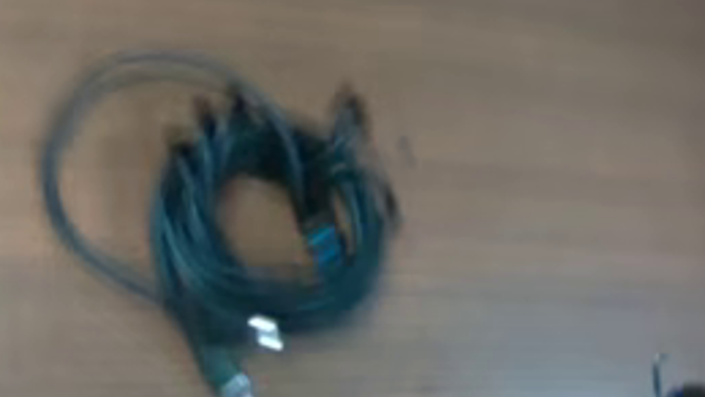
Q1. Point <281, 346> to point <556, 129>, how far?
(a) 43.0 cm
(b) 21.2 cm
A1. b

Q2. Point <382, 232> to point <703, 107>, how far?
(a) 26.4 cm
(b) 125.6 cm
(c) 273.6 cm
(d) 57.6 cm
A2. a

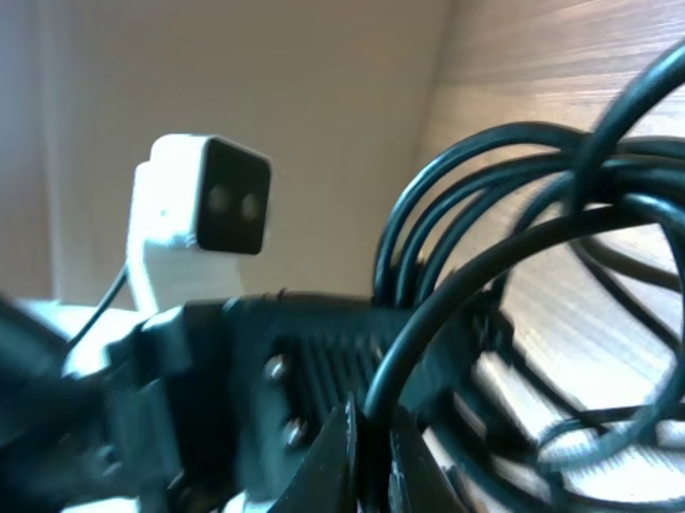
Q3. Point <634, 369> to point <56, 399>, how far?
(a) 67.1 cm
(b) 36.6 cm
A3. b

Q4. Point <57, 218> to point <92, 201>, how far?
(a) 12.1 cm
(b) 6.7 cm
A4. b

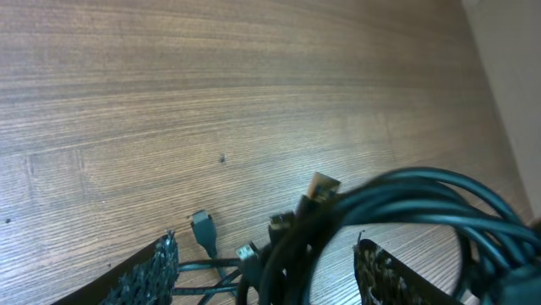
Q5. Point <164, 282> to point <314, 113>, how far?
(a) 34.5 cm
(b) 59.0 cm
A5. a

Q6. Point <361, 256> to point <46, 190>, how far?
(a) 17.8 cm
(b) 58.2 cm
(c) 26.4 cm
(d) 39.2 cm
A6. c

